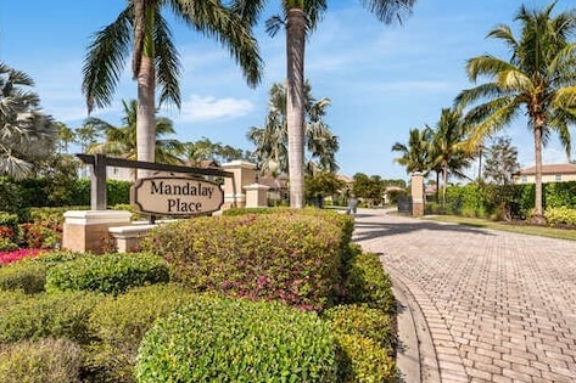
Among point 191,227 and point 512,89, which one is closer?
point 191,227

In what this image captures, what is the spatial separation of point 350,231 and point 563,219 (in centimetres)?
1499

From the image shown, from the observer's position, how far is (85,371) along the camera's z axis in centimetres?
256

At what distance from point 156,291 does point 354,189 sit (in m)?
36.7

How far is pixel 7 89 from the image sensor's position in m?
15.3

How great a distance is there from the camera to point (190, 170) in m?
6.34

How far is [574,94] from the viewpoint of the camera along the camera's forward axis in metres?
12.7

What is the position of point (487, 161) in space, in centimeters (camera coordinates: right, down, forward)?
(1700, -255, 2562)

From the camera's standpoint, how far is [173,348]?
1750mm

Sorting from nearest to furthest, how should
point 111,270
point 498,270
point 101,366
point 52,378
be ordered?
1. point 52,378
2. point 101,366
3. point 111,270
4. point 498,270

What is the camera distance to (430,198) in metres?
33.3

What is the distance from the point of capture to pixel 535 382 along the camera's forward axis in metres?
2.59

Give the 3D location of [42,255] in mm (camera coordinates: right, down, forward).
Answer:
(-3320, 905, 4761)

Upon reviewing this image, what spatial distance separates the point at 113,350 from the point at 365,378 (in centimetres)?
178

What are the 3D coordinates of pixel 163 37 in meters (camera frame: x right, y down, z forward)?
(-4.16, -5.28, 11.88)

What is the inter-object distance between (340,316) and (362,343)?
1.89 ft

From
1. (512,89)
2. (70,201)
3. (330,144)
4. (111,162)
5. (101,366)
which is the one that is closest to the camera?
(101,366)

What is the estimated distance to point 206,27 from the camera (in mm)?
9616

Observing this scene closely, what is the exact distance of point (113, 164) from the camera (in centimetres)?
559

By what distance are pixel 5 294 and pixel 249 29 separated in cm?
944

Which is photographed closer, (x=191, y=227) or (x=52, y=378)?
(x=52, y=378)

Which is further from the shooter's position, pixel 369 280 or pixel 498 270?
pixel 498 270

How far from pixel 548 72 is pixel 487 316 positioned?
635 inches
